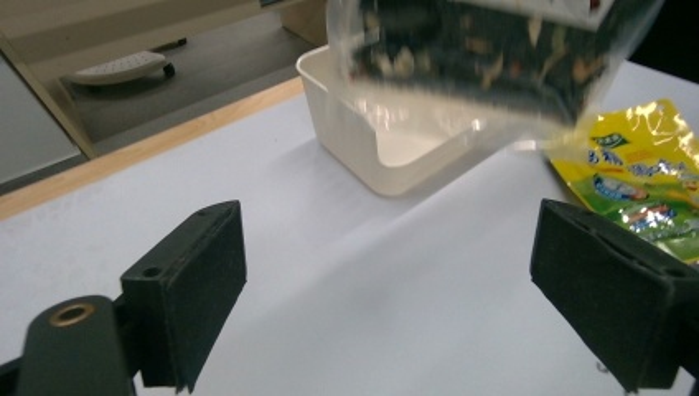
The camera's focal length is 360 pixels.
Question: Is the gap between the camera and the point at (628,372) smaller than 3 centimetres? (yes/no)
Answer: No.

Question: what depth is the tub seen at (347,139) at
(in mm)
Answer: Approx. 317 millimetres.

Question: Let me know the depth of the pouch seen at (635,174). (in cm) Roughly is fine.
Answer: Approx. 33 centimetres.

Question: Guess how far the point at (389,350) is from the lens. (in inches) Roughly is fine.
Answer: Approx. 10 inches.

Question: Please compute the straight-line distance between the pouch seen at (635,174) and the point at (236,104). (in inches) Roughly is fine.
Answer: Approx. 18 inches.

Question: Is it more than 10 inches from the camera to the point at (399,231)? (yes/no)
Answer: Yes.

